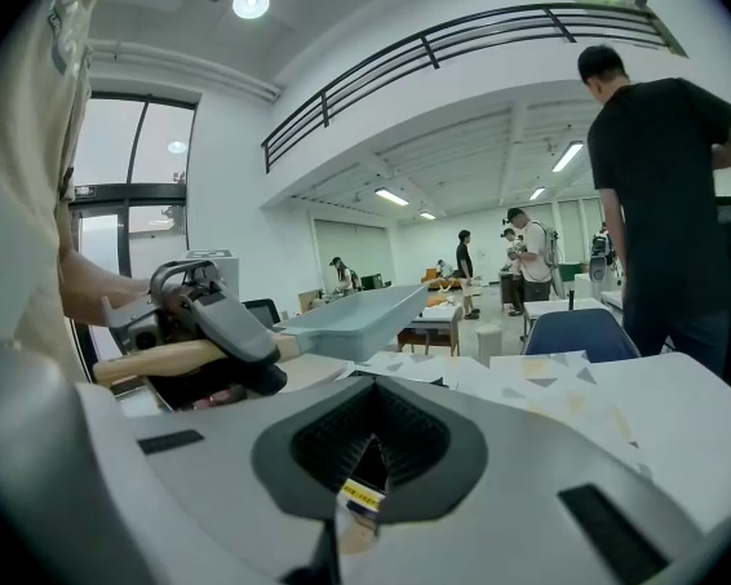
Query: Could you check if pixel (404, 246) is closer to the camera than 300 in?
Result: Yes.
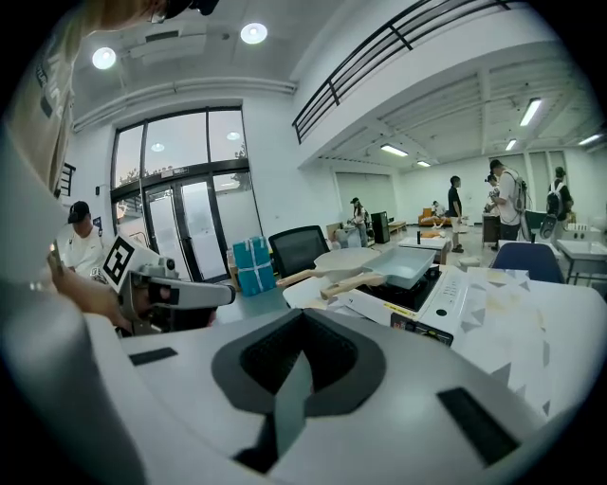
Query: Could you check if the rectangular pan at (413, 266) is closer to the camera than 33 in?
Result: Yes.
